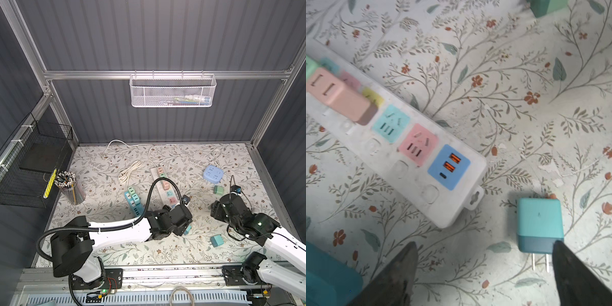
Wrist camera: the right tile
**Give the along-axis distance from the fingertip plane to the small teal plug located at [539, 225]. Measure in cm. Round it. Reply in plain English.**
In the gripper's forward direction, the gap from the tips to the small teal plug located at [539, 225] measures 5 centimetres.

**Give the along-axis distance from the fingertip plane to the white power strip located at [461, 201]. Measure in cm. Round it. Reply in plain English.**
In the gripper's forward direction, the gap from the tips to the white power strip located at [461, 201] measures 7 centimetres.

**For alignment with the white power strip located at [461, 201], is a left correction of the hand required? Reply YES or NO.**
YES

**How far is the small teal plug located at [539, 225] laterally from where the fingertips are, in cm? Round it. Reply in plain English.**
The sideways correction needed to align the end effector with the small teal plug located at [539, 225] is 5 centimetres right.

